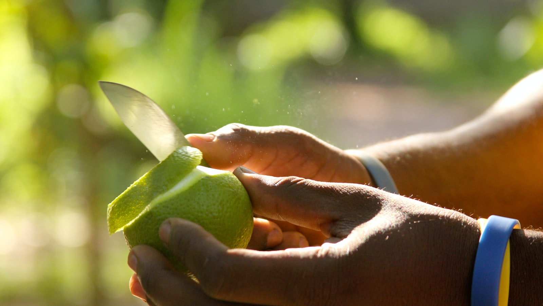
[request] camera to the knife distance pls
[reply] Roughly 37.4 centimetres
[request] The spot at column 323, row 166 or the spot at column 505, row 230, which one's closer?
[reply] The spot at column 505, row 230
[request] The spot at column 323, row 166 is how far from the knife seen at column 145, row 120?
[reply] Roughly 17.8 centimetres
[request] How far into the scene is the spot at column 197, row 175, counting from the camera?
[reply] Roughly 36.3 centimetres
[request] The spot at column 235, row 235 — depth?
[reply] Roughly 36.0 centimetres
